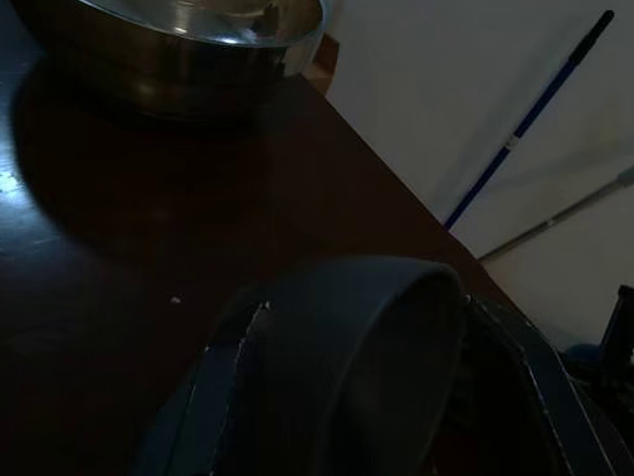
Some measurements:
What's the front-to-back distance from point (38,255) to point (550,219), relative to the camera?
~31.8 inches
Checking: how far is point (47,180) from my camera right now?
~9.0 inches
Looking at this photo, what's the depth of point (497,330)?
~3.4 inches
What depth would a depth sensor at the camera report for point (292,147)?
~12.7 inches
Distance of point (110,271) from the lens?
~8.3 inches
How far is point (149,53) from where the picture was taken?
~8.9 inches
